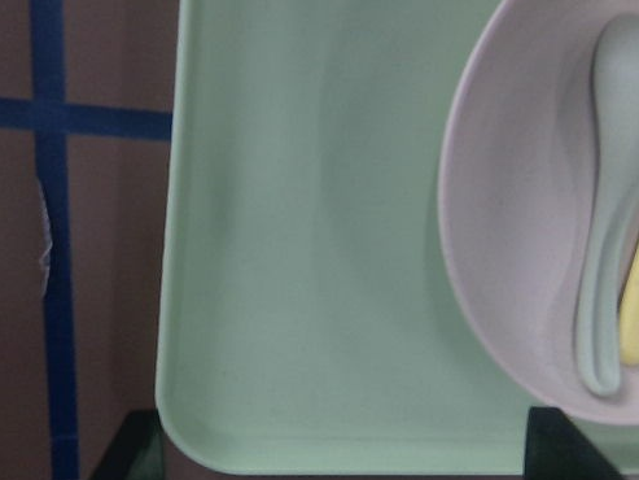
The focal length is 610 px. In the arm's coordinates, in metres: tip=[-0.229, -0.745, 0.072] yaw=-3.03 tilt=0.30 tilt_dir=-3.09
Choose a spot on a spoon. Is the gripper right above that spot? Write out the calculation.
Spoon: pixel (634, 62)
Spot straight below the gripper: (275, 340)
Gap right in the picture ≈ 0.132 m
Gap up in the picture ≈ 0.099 m
Picture right, in the arm's axes = (cos(yaw), sin(yaw)) = (cos(-3.03), sin(-3.03)) = (-0.994, -0.111)
Picture up, in the arm's axes = (-sin(yaw), cos(yaw)) = (0.111, -0.994)
Move = gap right × picture right + gap up × picture up = 0.132 × (-0.994, -0.111) + 0.099 × (0.111, -0.994) = (-0.120, -0.113) m
New position = tip + move = (-0.229, -0.745) + (-0.120, -0.113) = (-0.349, -0.858) m
Distance to move = √((-0.120)² + (-0.113)²) = 0.165 m
Lined up (within 0.02 m)? 0.165 ≥ 0.02, so no
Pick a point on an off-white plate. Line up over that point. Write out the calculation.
Off-white plate: pixel (516, 177)
Spot straight below the gripper: (275, 340)
Gap right in the picture ≈ 0.094 m
Gap up in the picture ≈ 0.058 m
Picture right, in the arm's axes = (cos(yaw), sin(yaw)) = (cos(-3.03), sin(-3.03)) = (-0.994, -0.111)
Picture up, in the arm's axes = (-sin(yaw), cos(yaw)) = (0.111, -0.994)
Move = gap right × picture right + gap up × picture up = 0.094 × (-0.994, -0.111) + 0.058 × (0.111, -0.994) = (-0.087, -0.068) m
New position = tip + move = (-0.229, -0.745) + (-0.087, -0.068) = (-0.316, -0.813) m
Distance to move = √((-0.087)² + (-0.068)²) = 0.110 m
Lined up to begin with (within 0.02 m)? 0.110 ≥ 0.02, so no
